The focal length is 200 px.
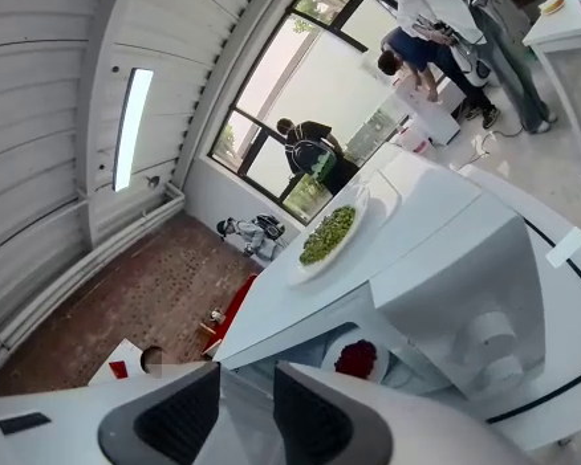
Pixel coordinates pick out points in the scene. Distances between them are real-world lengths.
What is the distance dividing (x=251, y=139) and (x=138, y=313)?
316.8cm

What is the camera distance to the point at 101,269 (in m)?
1.995

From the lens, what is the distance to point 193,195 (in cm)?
359.4

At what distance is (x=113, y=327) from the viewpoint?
1649 mm

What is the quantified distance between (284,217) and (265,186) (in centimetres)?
66.9

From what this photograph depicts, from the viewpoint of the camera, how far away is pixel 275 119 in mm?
3047

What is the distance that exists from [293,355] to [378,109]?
3.296 m

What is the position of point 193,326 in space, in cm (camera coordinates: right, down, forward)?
(-132.4, 128.7, 233.9)

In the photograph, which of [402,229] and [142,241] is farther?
[142,241]

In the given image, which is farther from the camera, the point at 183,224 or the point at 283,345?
the point at 183,224

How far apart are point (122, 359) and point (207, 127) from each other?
11.161 feet

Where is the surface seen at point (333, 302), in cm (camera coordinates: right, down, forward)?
(4.0, 6.2, 17.5)

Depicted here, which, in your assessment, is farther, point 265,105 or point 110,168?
point 265,105

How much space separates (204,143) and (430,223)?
3682 mm

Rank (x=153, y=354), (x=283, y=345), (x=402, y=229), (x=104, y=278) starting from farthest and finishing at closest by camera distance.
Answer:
1. (x=104, y=278)
2. (x=153, y=354)
3. (x=283, y=345)
4. (x=402, y=229)

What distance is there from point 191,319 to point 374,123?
150.10 inches

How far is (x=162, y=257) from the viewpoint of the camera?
9.092ft

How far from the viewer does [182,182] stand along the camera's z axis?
3386 mm

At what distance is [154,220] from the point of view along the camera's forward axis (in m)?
2.865

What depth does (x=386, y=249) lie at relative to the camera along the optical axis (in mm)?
152

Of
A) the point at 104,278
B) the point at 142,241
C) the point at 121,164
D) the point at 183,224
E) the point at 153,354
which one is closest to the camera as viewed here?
the point at 153,354

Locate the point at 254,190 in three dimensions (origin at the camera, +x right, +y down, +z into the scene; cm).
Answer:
(-61.6, -74.8, 347.6)

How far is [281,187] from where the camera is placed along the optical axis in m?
3.552
